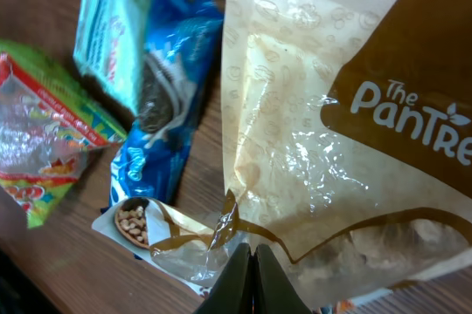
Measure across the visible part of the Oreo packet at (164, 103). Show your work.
Real size ≈ 3.7 cm
Edge pixels: (140, 97), (199, 112)
Size in pixels = √((199 - 140)² + (112 - 97)²) = 61 px
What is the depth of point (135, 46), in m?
0.18
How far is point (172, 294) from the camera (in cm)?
25.3
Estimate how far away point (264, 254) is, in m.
0.08
